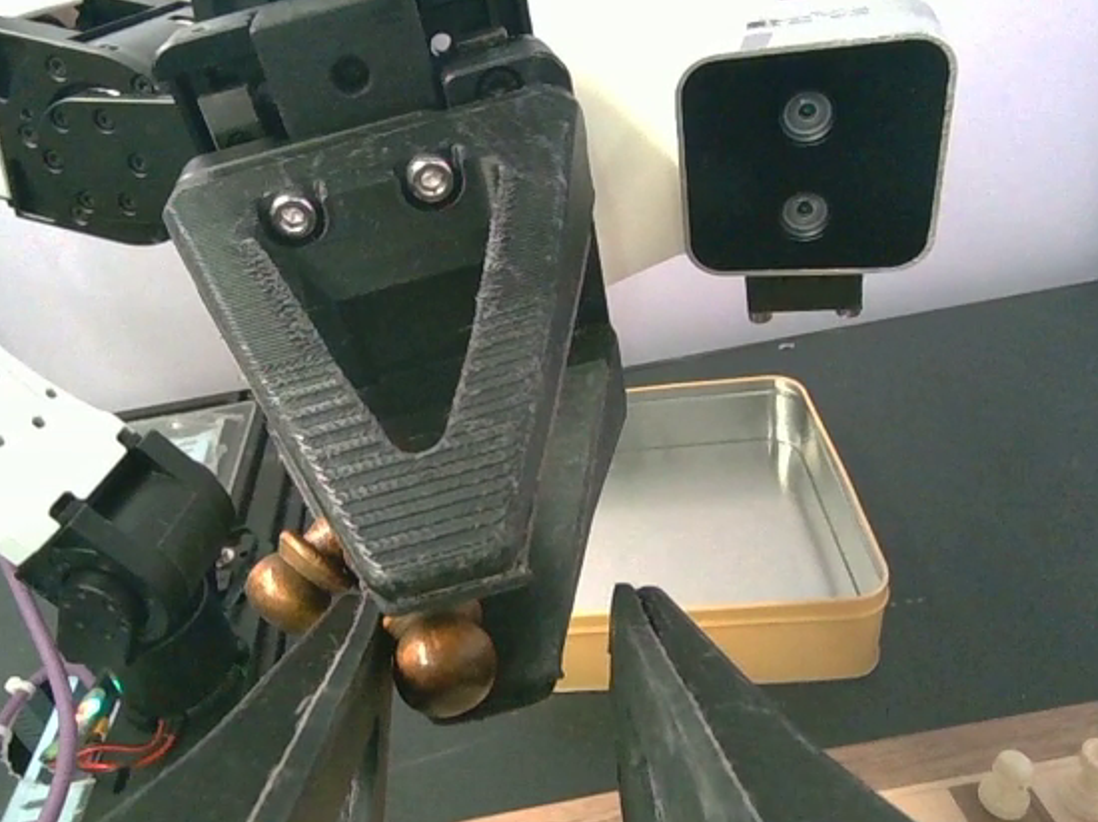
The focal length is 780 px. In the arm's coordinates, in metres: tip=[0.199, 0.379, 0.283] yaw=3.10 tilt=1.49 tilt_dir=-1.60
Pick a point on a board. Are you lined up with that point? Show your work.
Board: pixel (929, 775)
Spot straight below the gripper: (501, 631)
Gap right in the image ~ 0.138 m
Gap up in the image ~ 0.120 m (as if seen from straight overhead; perspective puts the point's pixel below the landing spot)
Image right, in the arm's axes = (cos(yaw), sin(yaw)) = (cos(3.10), sin(3.10)) = (-0.999, 0.042)
Image up, in the arm's axes = (-sin(yaw), cos(yaw)) = (-0.042, -0.999)
Move = gap right * image right + gap up * image up = 0.138 * (-0.999, 0.042) + 0.120 * (-0.042, -0.999) = (-0.143, -0.114) m
Goal = tip + move = (0.199, 0.379) + (-0.143, -0.114) = (0.056, 0.265) m
Length of the move = sqrt((-0.143)**2 + (-0.114)**2) = 0.183 m
Lined up (within 0.02 m)? 0.183 >= 0.02, so no
